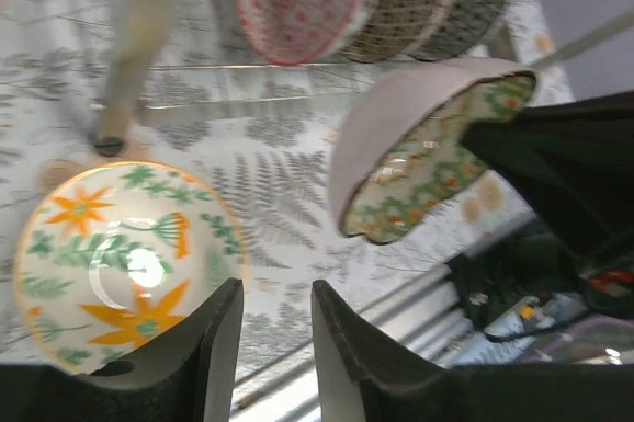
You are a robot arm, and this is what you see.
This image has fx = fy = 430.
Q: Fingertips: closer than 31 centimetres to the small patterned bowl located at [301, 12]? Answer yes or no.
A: yes
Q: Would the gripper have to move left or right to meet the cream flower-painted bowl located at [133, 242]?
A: left
